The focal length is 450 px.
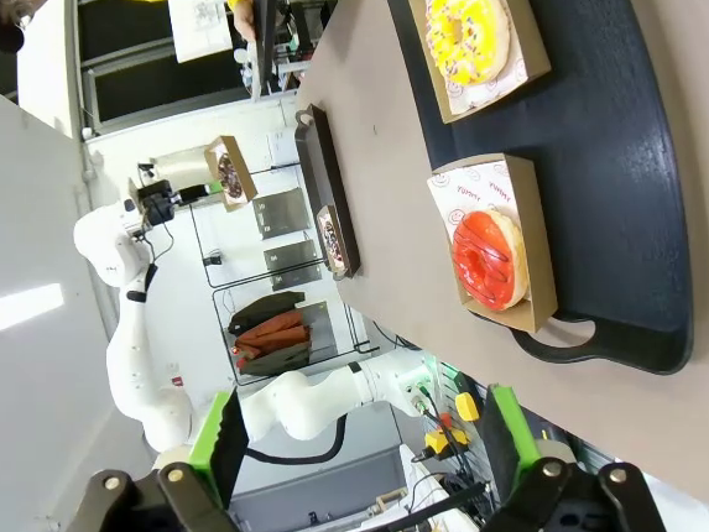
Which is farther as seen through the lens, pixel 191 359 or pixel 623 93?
pixel 191 359

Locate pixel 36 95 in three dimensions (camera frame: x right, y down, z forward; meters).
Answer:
(-3.057, -1.654, 3.337)

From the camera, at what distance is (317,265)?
15.113 ft

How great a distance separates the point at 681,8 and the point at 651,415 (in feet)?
0.89

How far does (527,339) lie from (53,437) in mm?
2963

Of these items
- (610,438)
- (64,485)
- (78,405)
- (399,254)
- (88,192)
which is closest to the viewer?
(610,438)

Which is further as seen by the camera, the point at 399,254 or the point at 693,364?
the point at 399,254

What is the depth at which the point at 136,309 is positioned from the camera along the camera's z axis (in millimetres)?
902

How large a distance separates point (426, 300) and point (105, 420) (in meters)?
3.45

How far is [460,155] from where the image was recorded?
0.44 m

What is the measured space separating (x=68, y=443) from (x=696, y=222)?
327.4cm

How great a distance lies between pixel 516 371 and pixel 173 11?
339.1 cm

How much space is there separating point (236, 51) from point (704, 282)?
11.185ft

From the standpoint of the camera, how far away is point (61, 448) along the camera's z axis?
2280 millimetres

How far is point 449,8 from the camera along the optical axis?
0.32 metres

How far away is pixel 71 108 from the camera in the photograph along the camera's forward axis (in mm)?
3578

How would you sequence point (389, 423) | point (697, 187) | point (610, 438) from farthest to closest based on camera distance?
point (389, 423), point (610, 438), point (697, 187)

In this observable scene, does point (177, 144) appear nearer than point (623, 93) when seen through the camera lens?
No

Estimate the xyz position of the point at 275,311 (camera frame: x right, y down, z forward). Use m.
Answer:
(-0.796, 0.453, 4.451)

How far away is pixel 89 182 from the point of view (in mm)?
4027

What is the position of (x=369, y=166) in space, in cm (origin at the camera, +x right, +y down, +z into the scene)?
(2.5, -16.5, 73.3)

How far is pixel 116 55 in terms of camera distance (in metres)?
3.85

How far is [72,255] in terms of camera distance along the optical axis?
3.35m
